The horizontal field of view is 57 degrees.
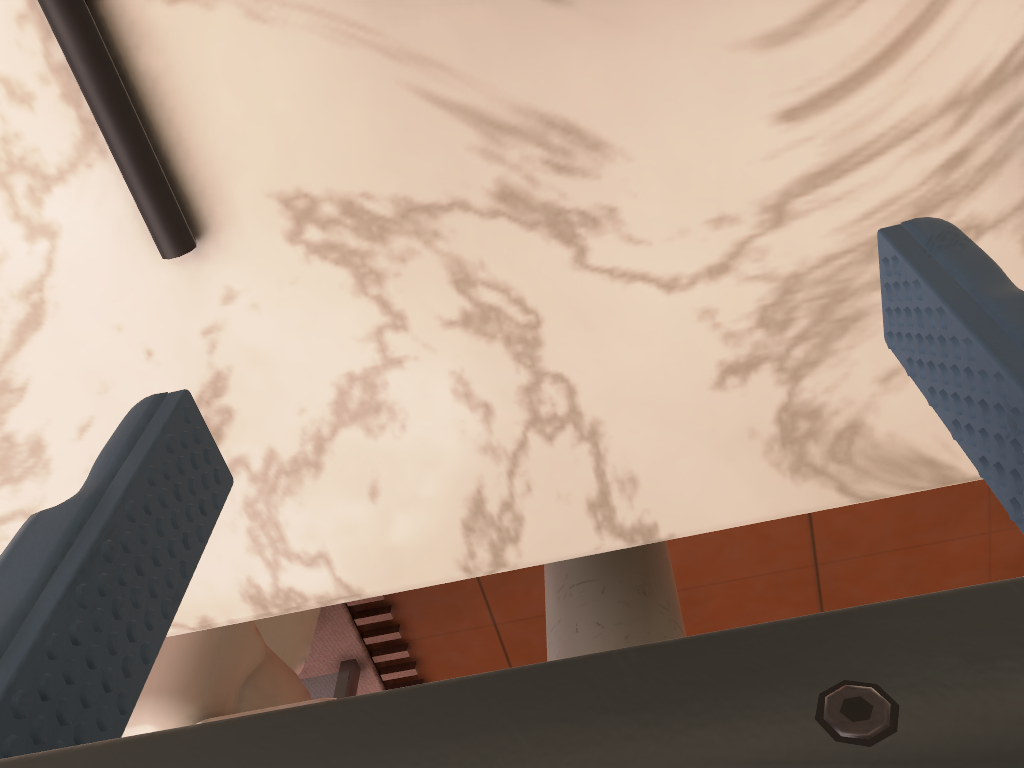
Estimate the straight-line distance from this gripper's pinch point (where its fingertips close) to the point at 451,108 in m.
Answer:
0.31

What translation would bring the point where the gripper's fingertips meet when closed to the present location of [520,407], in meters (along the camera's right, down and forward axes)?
(0.002, 0.016, 0.366)

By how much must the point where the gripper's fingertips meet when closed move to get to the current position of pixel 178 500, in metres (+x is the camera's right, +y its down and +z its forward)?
(-0.054, 0.021, -0.009)

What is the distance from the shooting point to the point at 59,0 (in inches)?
15.66

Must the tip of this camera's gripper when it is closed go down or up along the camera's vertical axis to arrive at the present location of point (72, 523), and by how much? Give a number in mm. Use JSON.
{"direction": "down", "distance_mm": 22}

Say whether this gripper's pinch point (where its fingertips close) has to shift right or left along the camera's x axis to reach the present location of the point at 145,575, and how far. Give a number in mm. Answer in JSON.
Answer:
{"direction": "left", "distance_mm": 54}

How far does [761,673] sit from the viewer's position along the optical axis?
0.06m

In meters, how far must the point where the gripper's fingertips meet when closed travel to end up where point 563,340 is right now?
0.35

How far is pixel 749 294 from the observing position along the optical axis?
1.585 feet

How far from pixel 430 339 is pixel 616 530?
16.7 cm

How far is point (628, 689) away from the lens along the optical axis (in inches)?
2.45

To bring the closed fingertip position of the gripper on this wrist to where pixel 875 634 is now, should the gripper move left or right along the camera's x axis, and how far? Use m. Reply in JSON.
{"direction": "right", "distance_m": 0.021}

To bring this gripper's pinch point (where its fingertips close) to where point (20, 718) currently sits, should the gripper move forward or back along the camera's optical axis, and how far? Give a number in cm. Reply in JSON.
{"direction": "back", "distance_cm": 5.1}

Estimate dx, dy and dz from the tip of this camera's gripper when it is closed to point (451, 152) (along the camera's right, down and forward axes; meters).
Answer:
(-0.032, -0.107, 0.294)

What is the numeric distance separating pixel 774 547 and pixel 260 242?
138.7 centimetres

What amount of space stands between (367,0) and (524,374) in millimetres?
202

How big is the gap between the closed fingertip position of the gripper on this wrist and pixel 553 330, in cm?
34.3

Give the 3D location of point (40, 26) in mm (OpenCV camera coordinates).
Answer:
(-210, -160, 419)

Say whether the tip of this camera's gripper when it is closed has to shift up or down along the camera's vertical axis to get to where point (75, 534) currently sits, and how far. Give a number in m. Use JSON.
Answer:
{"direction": "down", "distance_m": 0.023}

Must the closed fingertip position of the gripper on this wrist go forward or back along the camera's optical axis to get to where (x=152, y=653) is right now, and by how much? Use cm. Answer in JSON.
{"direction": "back", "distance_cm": 2.5}
